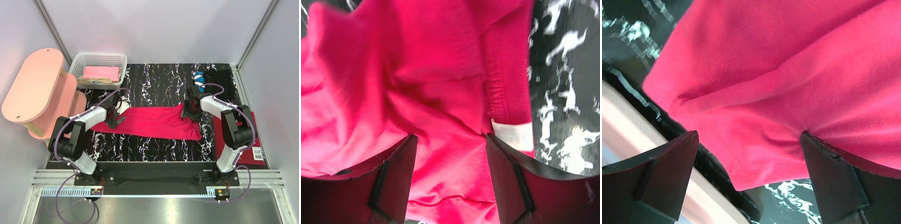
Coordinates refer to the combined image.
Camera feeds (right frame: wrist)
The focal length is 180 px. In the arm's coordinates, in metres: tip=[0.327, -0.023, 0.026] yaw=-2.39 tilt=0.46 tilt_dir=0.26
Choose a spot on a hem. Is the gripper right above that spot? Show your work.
Hem: at (749, 140)
Going straight down, the gripper lands at: (755, 128)
Gap right in the picture ≈ -0.004 m
Gap up in the picture ≈ -0.014 m
Picture right, in the arm's axes = (cos(yaw), sin(yaw)) = (cos(-2.39), sin(-2.39)) = (-0.731, -0.683)
Picture up, in the arm's axes = (-sin(yaw), cos(yaw)) = (0.683, -0.731)
Move = gap right · picture right + gap up · picture up = -0.004 · (-0.731, -0.683) + (-0.014) · (0.683, -0.731) = (-0.007, 0.013) m
Target = tip + move = (0.327, -0.023) + (-0.007, 0.013) = (0.320, -0.010) m
Distance to move = √((-0.007)² + 0.013²) = 0.015 m
Lined up (within 0.02 m)? 0.015 < 0.02, so yes
